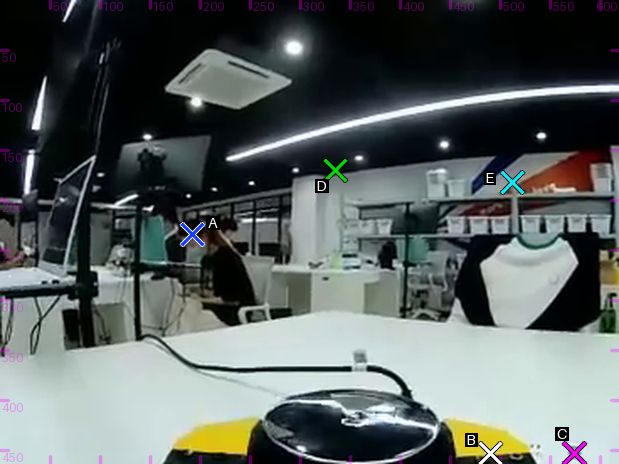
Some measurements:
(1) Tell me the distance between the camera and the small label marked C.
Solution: 0.20 metres
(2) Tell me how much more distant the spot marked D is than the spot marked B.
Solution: 5.63 metres
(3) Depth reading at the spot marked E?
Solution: 4.49 metres
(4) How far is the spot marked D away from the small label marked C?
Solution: 5.64 metres
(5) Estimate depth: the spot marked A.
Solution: 2.44 metres
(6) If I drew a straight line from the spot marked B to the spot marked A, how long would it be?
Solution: 2.53 metres
